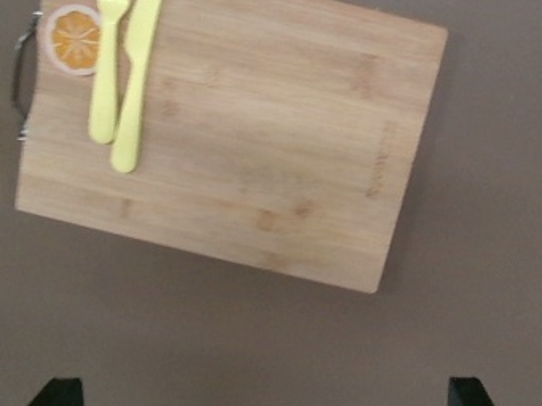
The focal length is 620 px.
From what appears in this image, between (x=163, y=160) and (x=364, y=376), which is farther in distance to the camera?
(x=364, y=376)

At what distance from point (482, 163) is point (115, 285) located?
0.346m

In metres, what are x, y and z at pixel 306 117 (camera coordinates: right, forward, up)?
(0.030, 0.512, 0.072)

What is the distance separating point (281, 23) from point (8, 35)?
0.231 meters

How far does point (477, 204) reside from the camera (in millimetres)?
530

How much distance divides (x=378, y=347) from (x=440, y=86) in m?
0.245

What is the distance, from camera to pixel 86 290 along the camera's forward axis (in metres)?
0.584

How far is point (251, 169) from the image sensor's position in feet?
1.737

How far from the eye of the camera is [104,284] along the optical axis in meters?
0.580

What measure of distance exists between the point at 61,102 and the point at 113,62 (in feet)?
0.196

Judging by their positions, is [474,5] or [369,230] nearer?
[474,5]

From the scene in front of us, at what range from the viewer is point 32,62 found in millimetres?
525

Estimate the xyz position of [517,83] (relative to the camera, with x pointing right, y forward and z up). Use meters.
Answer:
(0.205, 0.497, 0.099)

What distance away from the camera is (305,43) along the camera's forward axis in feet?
1.623

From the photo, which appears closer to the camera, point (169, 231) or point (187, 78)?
point (187, 78)

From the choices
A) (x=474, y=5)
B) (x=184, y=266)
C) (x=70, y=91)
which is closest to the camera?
(x=474, y=5)

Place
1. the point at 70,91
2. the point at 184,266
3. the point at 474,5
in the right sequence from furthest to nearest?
the point at 184,266
the point at 70,91
the point at 474,5

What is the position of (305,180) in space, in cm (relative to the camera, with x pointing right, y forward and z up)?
(3.0, 52.8, 2.0)

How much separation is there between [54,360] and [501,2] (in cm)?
51.6

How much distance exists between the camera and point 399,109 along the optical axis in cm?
50.3

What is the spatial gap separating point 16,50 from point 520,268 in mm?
475

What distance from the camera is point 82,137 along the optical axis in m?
0.531

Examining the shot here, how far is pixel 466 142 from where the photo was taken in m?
0.515
